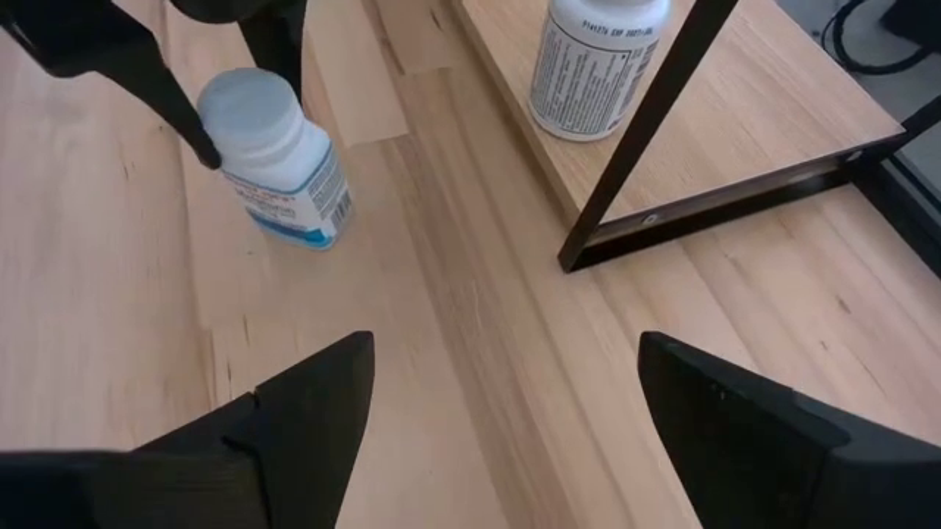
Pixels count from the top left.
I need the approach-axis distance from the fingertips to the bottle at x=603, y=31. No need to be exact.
12 centimeters.

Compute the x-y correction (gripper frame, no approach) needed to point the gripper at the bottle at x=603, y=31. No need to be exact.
4 centimeters right and 8 centimeters up.

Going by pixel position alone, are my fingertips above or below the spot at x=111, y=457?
Above.

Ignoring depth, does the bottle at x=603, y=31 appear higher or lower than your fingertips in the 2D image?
Higher.

